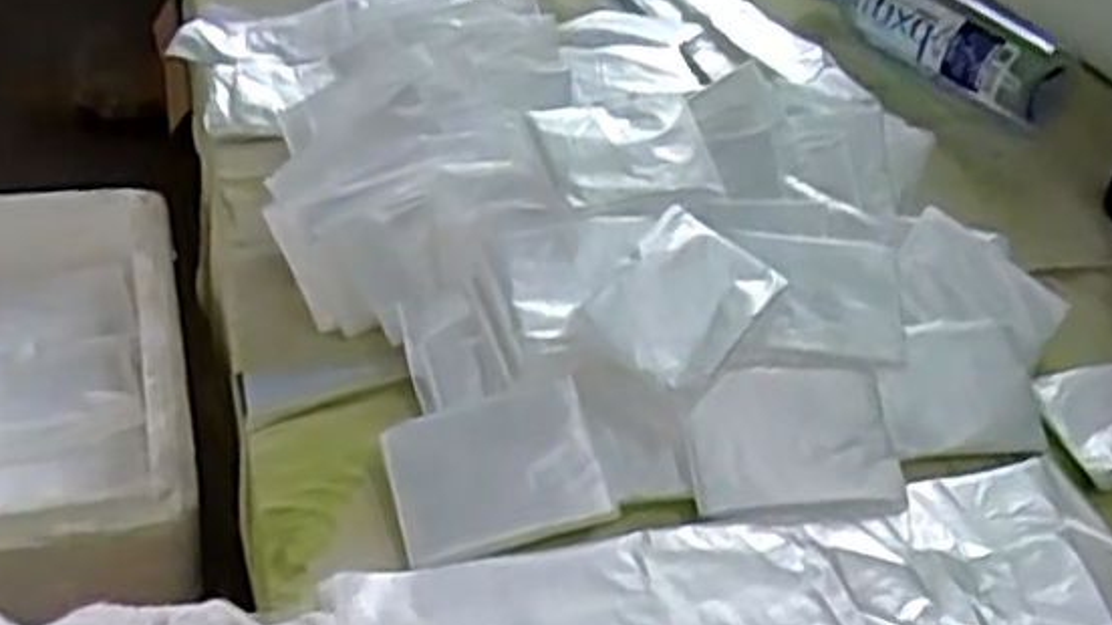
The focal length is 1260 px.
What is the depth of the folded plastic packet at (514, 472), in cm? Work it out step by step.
Opposite edges: (392, 501), (592, 444)
Actual size: about 8.5 cm
Size in the image = sqrt((592 - 392)^2 + (501 - 444)^2) = 208 px
Distance from the camera = focal length * actual size / size in the image = 1260 * 8.5 / 208 = 51.5 cm
